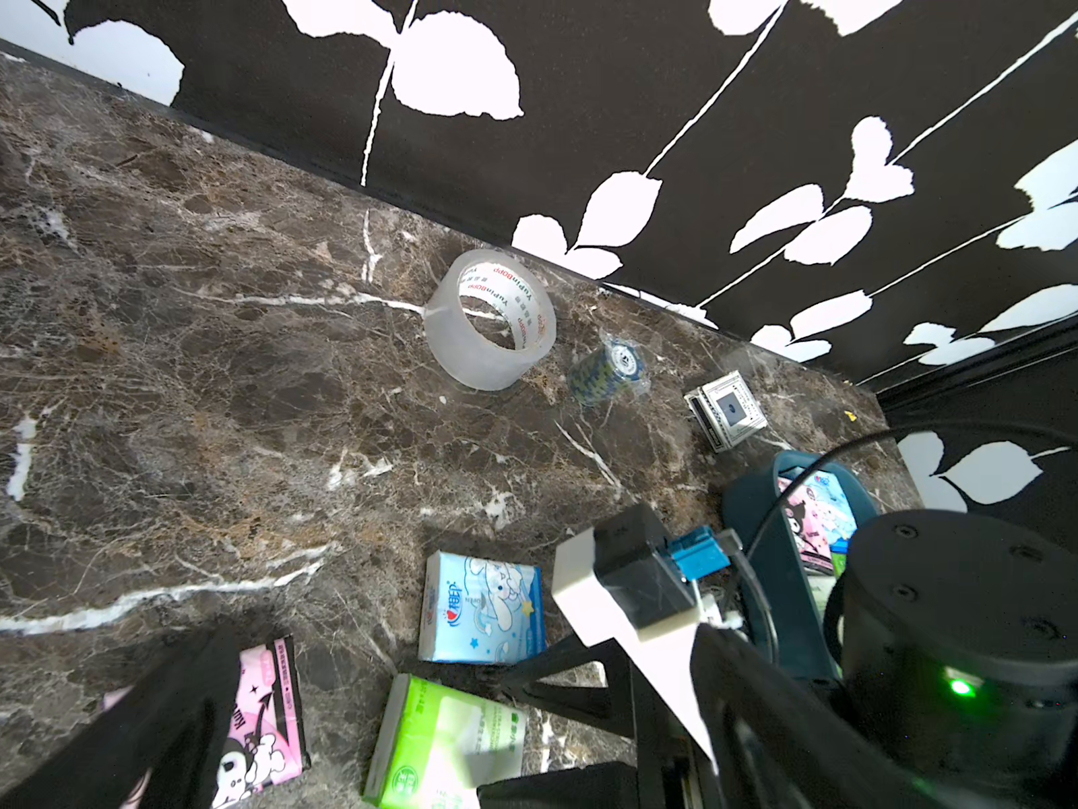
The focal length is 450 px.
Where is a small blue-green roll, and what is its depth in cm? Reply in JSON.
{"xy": [612, 366], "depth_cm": 37.4}
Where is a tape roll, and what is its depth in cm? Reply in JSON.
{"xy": [486, 276], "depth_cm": 38.2}
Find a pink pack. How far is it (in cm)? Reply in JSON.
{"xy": [266, 756], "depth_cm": 19.2}
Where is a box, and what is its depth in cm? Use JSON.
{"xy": [482, 602], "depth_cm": 26.6}
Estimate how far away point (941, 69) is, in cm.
35.0
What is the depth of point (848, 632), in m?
0.157
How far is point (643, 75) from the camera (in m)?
0.352
